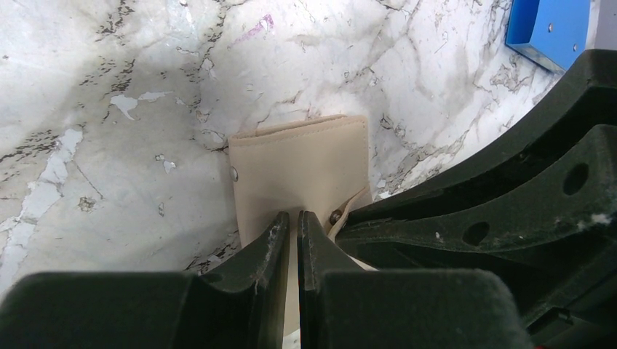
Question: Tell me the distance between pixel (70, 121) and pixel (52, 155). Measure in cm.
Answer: Best guess: 1.3 cm.

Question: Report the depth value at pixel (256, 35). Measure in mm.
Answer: Roughly 138 mm from the viewpoint.

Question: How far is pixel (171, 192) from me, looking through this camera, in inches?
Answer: I'd say 5.1 in.

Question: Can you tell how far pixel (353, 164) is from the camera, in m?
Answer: Its depth is about 0.168 m.

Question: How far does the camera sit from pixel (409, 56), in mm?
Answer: The camera is 206 mm from pixel (409, 56).

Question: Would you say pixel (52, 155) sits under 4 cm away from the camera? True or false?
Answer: false

